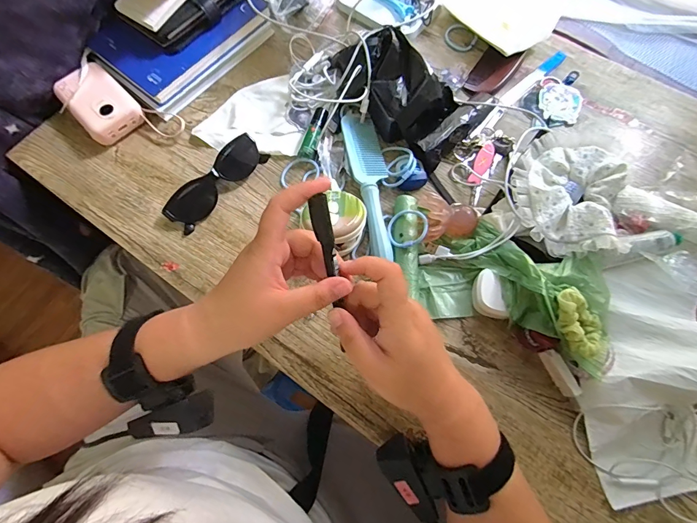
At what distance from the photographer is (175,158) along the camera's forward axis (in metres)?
0.480

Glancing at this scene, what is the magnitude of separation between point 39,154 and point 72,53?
0.137 metres

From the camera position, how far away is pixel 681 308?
407mm

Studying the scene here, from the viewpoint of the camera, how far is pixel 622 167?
1.331 ft

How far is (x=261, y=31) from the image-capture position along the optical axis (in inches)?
20.86

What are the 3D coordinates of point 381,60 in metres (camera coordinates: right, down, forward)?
(0.039, -0.243, 0.447)

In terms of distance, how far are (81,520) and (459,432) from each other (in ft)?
0.798

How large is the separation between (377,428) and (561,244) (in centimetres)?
27.0

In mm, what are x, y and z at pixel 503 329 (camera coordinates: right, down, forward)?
(166, 72, 404)

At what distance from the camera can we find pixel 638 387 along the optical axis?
357 mm

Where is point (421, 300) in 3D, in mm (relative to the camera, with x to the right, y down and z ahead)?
(80, 42, 413)

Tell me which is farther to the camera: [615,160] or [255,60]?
[255,60]

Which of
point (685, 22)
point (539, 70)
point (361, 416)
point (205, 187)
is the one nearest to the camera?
point (361, 416)

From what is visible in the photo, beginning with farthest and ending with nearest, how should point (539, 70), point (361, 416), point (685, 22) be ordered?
point (685, 22), point (539, 70), point (361, 416)

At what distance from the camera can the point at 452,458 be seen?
296mm

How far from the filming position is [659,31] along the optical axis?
29.84 inches

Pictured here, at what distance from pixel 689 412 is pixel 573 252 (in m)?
0.187

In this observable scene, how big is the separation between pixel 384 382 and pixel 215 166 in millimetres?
323

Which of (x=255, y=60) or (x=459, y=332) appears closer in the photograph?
(x=459, y=332)

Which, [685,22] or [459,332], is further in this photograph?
[685,22]

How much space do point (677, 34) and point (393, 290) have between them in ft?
3.063

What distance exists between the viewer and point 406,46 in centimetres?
43.9

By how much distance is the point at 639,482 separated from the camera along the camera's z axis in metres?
0.355
